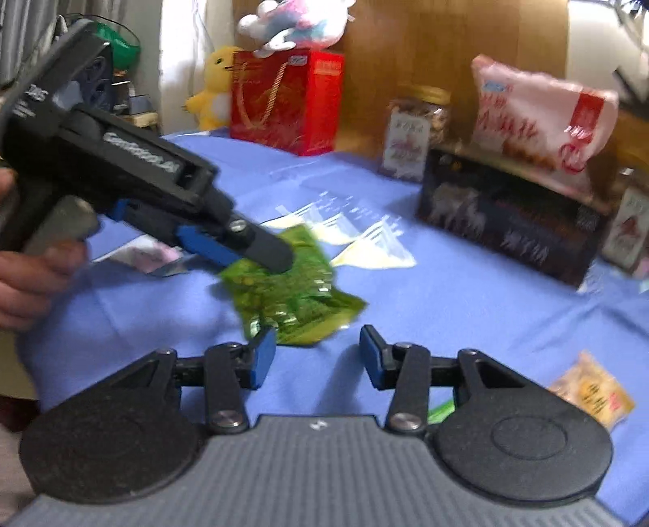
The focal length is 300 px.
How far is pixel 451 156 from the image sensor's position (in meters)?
0.262

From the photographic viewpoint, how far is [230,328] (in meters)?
0.166

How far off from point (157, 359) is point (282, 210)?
0.772ft

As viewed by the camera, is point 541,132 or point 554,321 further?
point 541,132

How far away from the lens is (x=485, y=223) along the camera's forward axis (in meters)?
0.263

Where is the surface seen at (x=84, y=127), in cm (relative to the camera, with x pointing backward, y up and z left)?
(-8.2, 5.2, 9.2)

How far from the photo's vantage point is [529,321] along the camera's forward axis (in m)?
0.176

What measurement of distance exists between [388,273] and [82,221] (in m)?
0.205

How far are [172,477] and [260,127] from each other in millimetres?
572

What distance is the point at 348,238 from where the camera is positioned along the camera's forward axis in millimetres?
261

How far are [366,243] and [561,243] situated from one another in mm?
190

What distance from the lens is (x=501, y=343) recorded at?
16.1 cm

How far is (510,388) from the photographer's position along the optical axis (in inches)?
2.55

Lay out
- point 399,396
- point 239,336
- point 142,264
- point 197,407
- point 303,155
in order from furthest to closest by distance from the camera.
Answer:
point 303,155, point 142,264, point 239,336, point 197,407, point 399,396

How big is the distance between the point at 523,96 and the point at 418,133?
0.174 meters

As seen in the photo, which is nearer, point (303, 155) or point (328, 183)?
point (328, 183)

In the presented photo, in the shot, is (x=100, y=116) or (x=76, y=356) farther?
(x=76, y=356)

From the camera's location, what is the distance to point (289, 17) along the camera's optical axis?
36.6 cm

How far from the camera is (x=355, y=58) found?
47.8cm

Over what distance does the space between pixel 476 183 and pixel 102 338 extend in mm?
329

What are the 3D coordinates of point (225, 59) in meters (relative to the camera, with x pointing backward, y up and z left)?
(-0.507, 0.423, 0.195)

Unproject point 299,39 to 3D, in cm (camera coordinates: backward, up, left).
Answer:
(-39.5, 36.3, 3.0)

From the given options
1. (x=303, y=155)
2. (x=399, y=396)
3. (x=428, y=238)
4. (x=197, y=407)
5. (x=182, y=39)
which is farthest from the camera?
(x=182, y=39)
